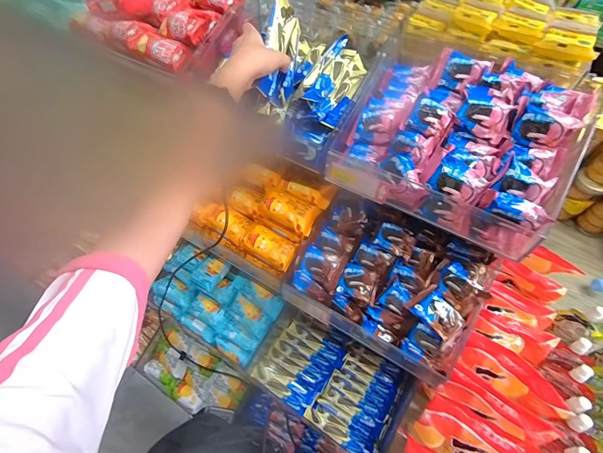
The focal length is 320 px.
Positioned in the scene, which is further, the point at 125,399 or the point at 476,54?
the point at 125,399

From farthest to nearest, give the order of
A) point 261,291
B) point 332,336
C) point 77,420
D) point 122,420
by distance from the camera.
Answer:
point 122,420 > point 332,336 > point 261,291 > point 77,420

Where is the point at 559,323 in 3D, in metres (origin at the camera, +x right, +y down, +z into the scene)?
(0.517, 0.195, 0.635)

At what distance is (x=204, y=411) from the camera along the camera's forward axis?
515mm

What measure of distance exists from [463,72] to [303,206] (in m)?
0.327

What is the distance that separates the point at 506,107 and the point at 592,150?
544mm

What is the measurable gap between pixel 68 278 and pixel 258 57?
0.334 metres

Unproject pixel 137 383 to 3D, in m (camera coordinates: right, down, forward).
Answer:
(-0.663, 0.634, 1.280)

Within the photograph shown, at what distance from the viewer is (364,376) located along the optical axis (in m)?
0.717

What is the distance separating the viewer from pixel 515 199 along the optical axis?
37.8 centimetres

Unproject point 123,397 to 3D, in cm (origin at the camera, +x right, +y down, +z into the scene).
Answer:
(-70.1, 67.1, 124.6)

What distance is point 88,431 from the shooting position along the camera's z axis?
26.7 centimetres

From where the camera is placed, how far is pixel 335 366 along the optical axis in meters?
0.716

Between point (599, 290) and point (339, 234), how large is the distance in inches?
27.40

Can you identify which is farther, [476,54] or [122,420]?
[122,420]

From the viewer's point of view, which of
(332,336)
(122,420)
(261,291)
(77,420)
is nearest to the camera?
(77,420)

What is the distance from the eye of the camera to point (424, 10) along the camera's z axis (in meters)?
0.594

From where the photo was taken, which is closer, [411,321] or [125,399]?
[411,321]

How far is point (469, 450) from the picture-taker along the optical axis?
0.474m

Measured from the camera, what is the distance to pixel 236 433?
477 millimetres

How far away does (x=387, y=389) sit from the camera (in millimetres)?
697

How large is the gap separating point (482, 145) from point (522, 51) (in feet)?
0.681

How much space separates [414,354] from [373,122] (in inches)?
14.34
